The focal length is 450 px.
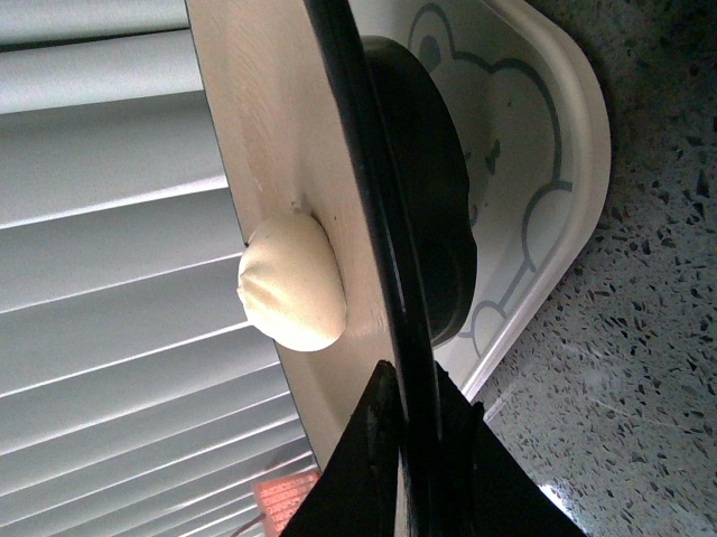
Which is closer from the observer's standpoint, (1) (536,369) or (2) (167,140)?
(1) (536,369)

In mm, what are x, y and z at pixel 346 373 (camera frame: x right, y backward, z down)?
(-5, -182, 40)

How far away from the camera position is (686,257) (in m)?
0.08

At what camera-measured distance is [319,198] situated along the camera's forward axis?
0.17 metres

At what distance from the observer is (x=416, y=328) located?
0.07 metres

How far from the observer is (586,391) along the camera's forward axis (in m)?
0.12

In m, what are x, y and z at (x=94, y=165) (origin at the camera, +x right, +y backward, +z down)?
(-0.235, -0.393, -0.097)

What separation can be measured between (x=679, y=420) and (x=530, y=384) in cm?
5.2

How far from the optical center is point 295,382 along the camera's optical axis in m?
0.25

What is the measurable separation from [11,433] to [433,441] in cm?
77.4

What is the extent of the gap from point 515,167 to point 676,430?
0.235 ft

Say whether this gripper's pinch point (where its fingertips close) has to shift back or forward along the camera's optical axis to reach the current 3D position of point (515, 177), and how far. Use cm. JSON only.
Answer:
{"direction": "forward", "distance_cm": 2.0}

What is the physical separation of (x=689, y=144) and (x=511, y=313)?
6.6cm

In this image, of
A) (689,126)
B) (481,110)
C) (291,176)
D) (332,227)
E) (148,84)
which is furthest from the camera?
(148,84)

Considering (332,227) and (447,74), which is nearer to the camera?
(447,74)

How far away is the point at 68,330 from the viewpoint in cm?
55.7

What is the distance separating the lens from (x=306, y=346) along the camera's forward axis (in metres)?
0.17

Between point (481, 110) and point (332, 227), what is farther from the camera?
point (332, 227)

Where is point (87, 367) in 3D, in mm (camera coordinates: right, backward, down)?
(-351, -573, 121)

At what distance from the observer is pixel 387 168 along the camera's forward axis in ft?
0.20

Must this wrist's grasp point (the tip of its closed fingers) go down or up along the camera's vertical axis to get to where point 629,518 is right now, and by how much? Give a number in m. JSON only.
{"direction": "down", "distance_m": 0.041}

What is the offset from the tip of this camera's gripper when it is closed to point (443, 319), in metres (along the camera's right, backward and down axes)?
(0.014, -0.015, -0.011)

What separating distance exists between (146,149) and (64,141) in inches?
2.55

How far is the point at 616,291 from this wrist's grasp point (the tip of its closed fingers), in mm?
54

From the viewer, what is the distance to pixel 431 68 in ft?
0.49

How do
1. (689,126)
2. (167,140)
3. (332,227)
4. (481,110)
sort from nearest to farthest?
(689,126), (481,110), (332,227), (167,140)

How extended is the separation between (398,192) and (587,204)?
50 millimetres
